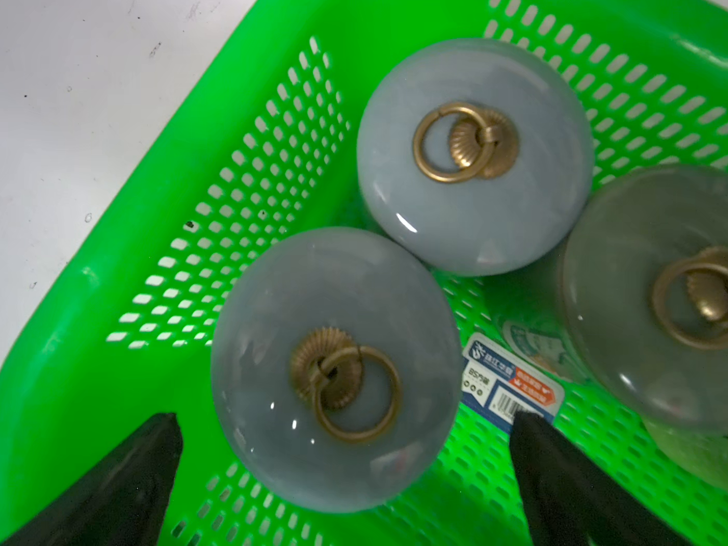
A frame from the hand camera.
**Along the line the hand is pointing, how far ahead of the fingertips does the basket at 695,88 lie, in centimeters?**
7.1 centimeters more.

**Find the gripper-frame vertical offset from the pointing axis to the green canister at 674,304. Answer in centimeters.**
Move 2.5 centimeters up.

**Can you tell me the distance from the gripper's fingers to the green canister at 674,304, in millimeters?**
Around 102 millimeters to the green canister at 674,304.

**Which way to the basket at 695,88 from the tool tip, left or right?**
Right for the basket at 695,88.

